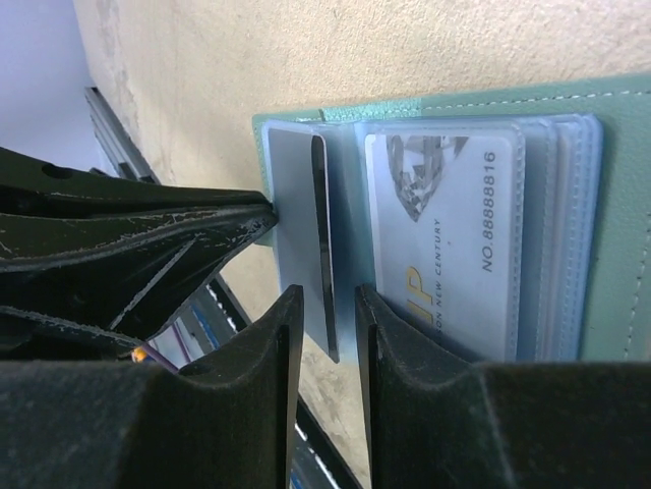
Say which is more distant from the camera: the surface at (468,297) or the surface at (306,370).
surface at (306,370)
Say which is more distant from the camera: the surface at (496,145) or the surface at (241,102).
surface at (241,102)
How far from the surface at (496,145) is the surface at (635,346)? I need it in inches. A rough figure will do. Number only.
2
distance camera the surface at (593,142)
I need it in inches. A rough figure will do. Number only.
3
